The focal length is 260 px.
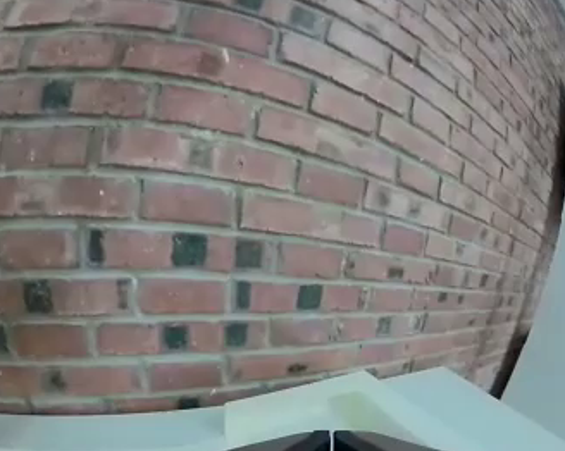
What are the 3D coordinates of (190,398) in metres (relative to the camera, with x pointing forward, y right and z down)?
(0.321, -0.146, 0.243)

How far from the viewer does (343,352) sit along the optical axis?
0.414m

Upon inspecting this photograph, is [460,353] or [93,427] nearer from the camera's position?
[93,427]

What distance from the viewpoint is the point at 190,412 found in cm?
30.2

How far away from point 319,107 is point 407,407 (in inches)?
17.18

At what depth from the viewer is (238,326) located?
0.347 m

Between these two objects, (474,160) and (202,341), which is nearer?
(202,341)

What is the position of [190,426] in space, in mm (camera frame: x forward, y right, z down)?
(273, -135, 254)

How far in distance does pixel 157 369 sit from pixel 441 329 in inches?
23.81

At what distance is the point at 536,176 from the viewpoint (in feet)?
2.116

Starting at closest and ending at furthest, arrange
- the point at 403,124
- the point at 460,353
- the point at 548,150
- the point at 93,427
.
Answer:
1. the point at 93,427
2. the point at 403,124
3. the point at 460,353
4. the point at 548,150

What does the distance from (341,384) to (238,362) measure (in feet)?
0.523

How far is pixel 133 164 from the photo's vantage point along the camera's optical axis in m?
0.296

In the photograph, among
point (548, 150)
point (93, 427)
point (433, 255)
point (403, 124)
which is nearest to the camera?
point (93, 427)

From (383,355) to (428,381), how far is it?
127 mm

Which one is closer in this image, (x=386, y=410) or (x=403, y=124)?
(x=386, y=410)

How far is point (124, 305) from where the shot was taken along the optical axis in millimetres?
295

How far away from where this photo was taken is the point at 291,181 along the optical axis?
365 millimetres

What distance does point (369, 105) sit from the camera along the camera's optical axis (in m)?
0.400

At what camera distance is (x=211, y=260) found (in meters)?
0.332

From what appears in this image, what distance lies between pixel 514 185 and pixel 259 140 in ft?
2.338

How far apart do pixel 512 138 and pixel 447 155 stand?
1.073ft

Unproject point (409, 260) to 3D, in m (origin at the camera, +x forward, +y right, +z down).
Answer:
(0.456, 0.239, 0.058)
